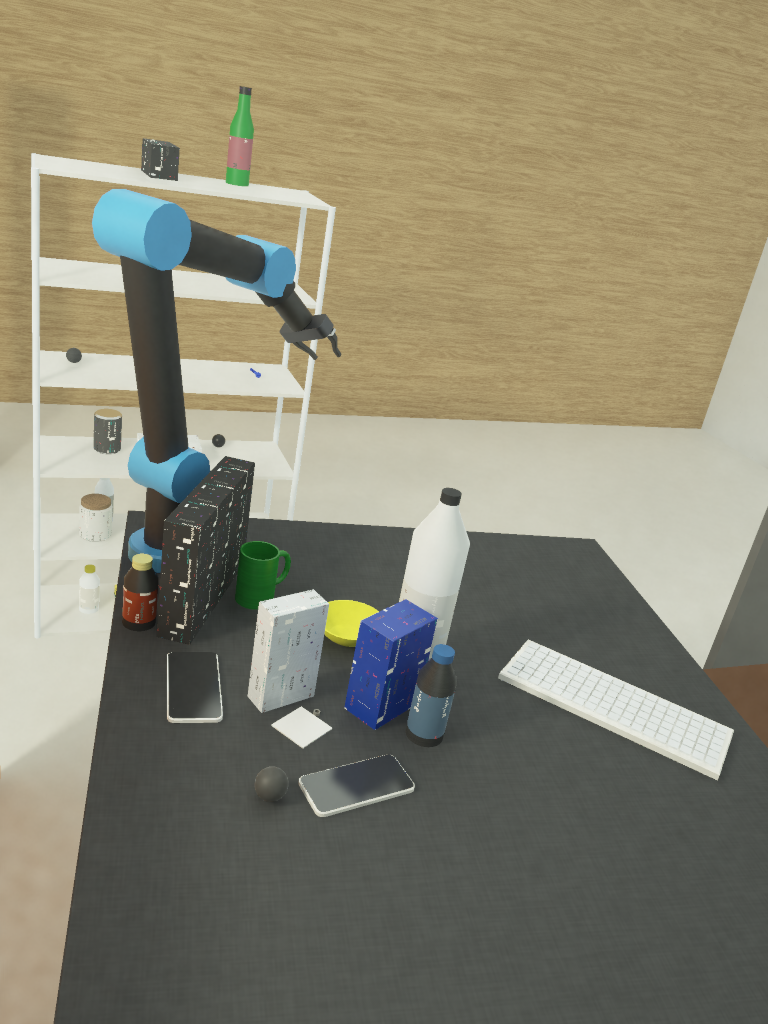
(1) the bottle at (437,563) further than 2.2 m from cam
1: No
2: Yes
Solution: 1
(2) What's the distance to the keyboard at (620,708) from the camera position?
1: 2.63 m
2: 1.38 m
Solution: 2
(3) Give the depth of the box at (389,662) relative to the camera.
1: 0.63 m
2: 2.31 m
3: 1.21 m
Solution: 3
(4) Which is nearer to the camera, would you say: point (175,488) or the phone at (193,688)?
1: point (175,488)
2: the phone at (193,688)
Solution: 2
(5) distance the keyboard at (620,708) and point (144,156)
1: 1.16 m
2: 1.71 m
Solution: 2
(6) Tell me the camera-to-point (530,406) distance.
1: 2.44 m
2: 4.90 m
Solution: 2
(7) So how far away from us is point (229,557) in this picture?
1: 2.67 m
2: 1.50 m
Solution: 2
